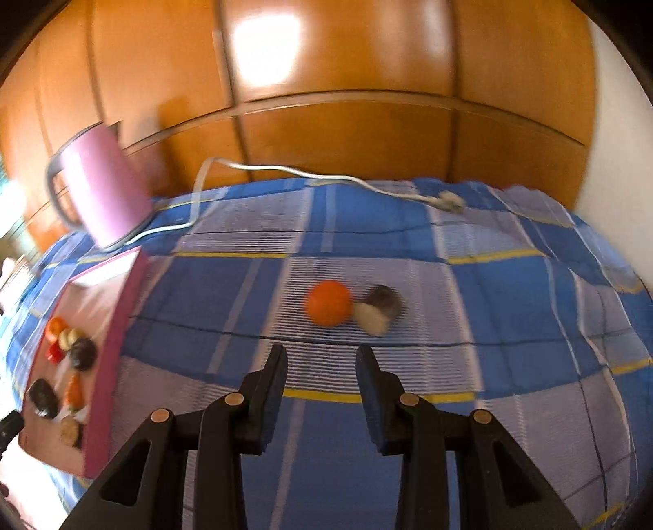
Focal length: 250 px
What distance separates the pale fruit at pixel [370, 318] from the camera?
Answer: 18.9 cm
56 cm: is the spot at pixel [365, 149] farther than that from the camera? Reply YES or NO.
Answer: NO
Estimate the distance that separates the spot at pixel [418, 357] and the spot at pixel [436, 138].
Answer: 38.1 cm
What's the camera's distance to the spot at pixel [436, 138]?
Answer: 35.4 cm
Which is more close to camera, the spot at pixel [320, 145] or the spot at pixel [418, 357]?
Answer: The spot at pixel [418, 357]
